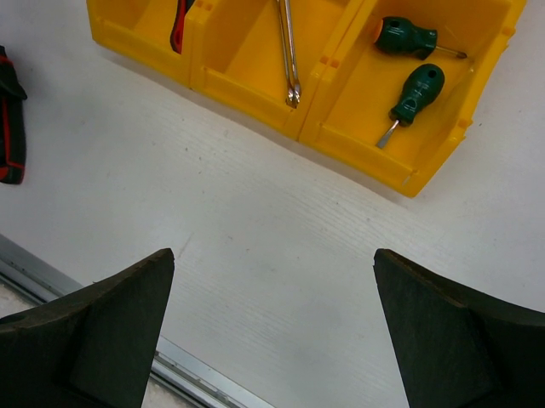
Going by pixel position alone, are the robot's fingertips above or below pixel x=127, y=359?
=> above
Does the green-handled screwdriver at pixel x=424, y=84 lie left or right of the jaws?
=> right
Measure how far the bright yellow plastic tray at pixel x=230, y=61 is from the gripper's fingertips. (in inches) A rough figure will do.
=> about 11 inches
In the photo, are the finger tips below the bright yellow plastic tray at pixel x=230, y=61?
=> yes
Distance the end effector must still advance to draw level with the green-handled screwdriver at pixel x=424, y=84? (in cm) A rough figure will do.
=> about 21 centimetres
